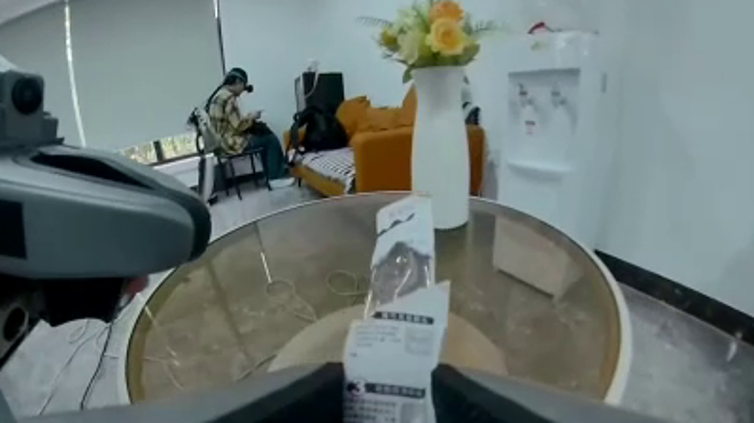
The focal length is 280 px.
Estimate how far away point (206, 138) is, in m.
2.219
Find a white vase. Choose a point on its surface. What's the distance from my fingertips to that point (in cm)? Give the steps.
Where the fingertips would meet: at (372, 356), depth ≈ 10.7 cm
White vase: at (439, 131), depth ≈ 39.6 cm
Ahead = object depth - fingertip depth = 39.6 - 10.7 = 28.9 cm
Right of the fingertips ≈ 7.8 cm
Down from the fingertips ≈ -18.5 cm
Total distance = sqrt(ahead^2 + right^2 + down^2) = sqrt(28.9^2 + 7.8^2 + (-18.5)^2) = 35.2 cm
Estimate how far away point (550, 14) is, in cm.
70.0
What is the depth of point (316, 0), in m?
2.716
